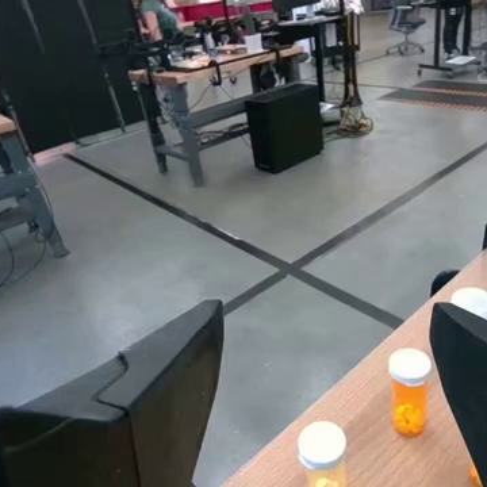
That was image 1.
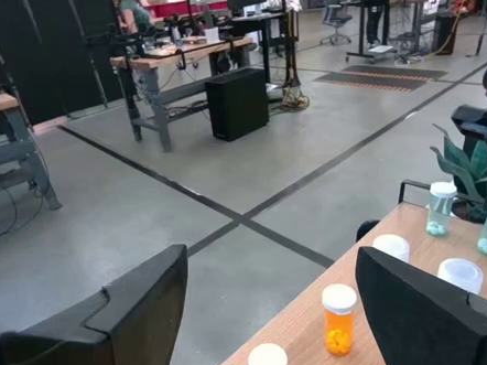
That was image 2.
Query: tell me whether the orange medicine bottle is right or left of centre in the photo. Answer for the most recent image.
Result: Right.
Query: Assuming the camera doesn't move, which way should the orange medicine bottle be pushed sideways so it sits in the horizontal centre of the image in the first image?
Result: Left.
